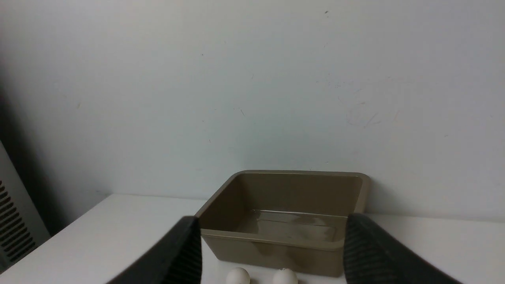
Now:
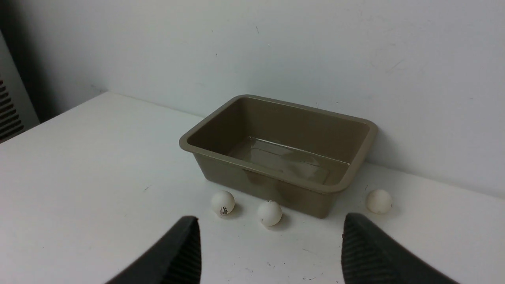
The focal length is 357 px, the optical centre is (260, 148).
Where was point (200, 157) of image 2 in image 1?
[210, 239]
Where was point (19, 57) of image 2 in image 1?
[25, 177]
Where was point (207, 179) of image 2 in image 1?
[219, 259]
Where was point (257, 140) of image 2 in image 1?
[261, 212]
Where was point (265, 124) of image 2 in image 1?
[266, 195]
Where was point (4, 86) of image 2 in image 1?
[14, 208]
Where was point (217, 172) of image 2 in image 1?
[228, 250]
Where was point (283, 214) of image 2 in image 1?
[299, 281]
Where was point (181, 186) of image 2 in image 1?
hidden
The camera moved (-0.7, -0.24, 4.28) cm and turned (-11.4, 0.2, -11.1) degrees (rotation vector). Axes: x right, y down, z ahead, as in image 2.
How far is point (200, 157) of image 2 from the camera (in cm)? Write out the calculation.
Match in image 1: (210, 239)
Lens distortion: small
With the camera's turn undone = (210, 239) rotated by (11.4, -0.2, 11.1) degrees = (201, 156)
Disparity in x = 201 - 200 = 1 px, too small to triangulate
Estimated depth ≈ 62.3 cm
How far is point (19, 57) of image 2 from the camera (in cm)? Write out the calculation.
Match in image 1: (25, 177)
Lens distortion: small
With the camera's turn undone = (25, 177) rotated by (11.4, -0.2, 11.1) degrees = (25, 59)
Disparity in x = 25 - 19 = 6 px, too small to triangulate
Estimated depth ≈ 117.3 cm
